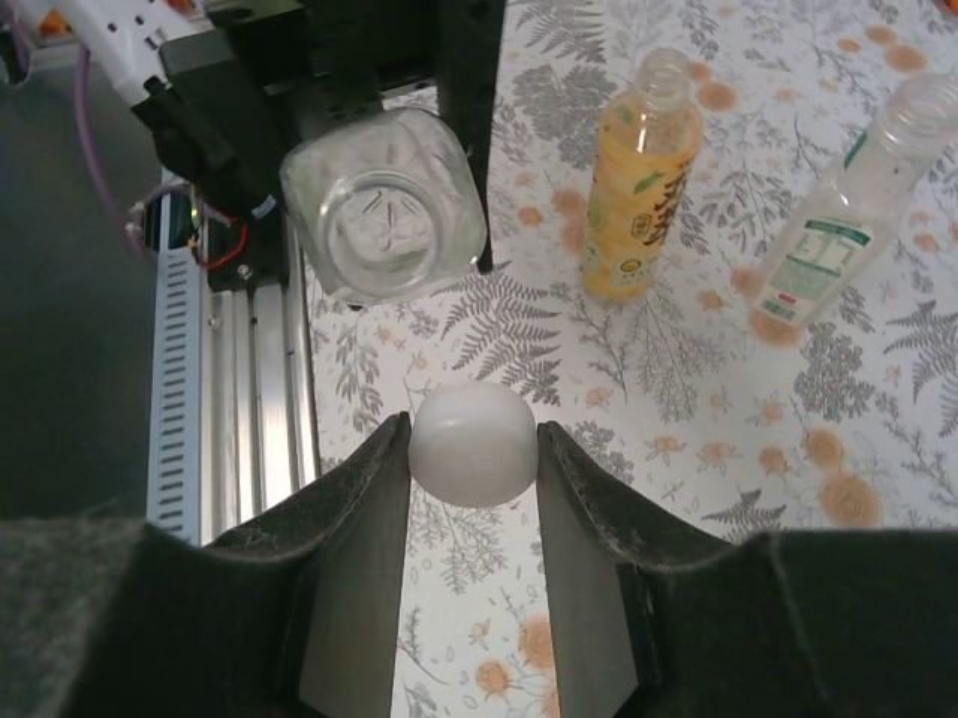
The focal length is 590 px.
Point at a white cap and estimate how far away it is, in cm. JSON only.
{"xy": [473, 445], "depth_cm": 13.5}
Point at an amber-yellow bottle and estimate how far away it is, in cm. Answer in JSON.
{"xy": [650, 127], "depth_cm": 33.7}
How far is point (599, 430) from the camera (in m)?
0.448
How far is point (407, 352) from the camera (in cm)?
48.6
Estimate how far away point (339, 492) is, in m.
0.095
